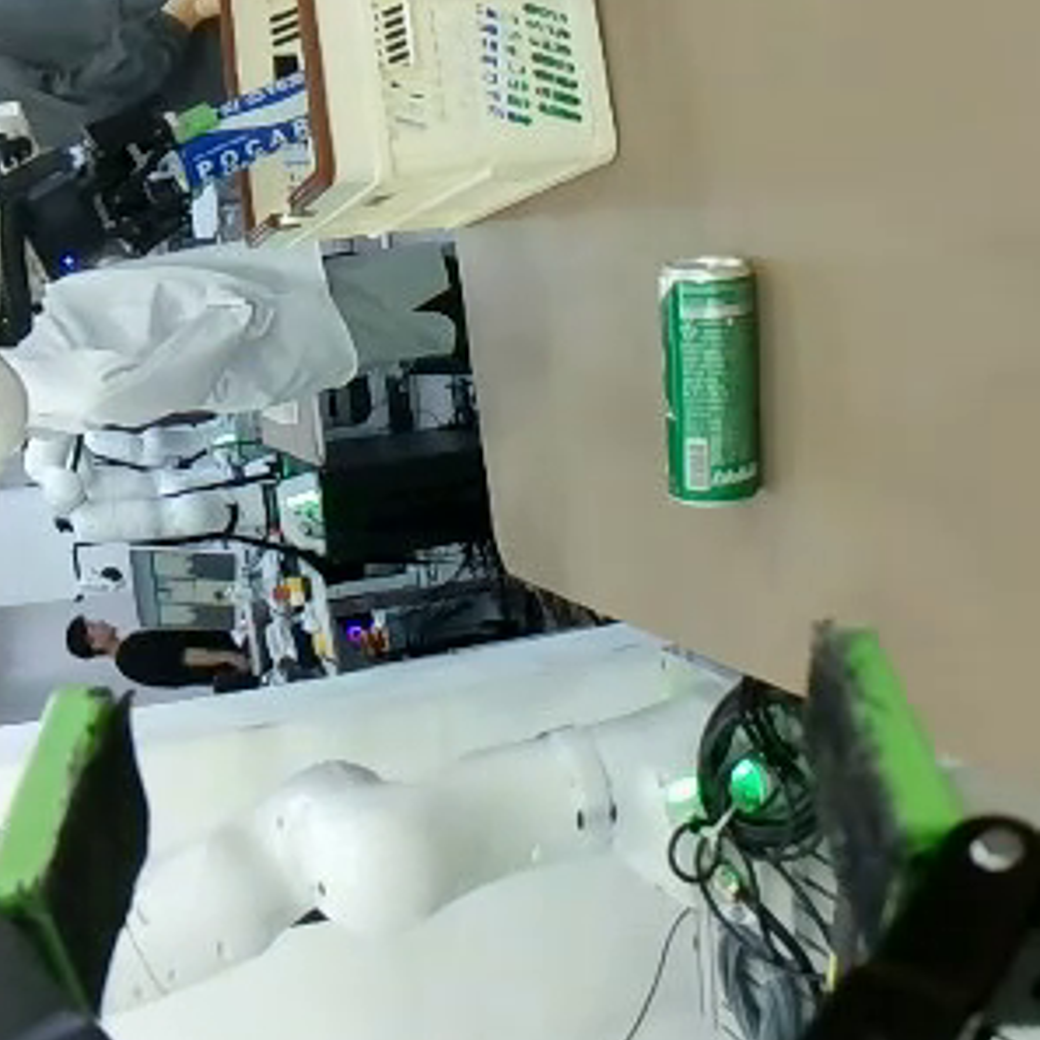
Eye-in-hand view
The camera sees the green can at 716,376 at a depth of 67.1 centimetres.
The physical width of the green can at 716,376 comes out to 5.1 centimetres.
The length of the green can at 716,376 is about 13.5 centimetres.
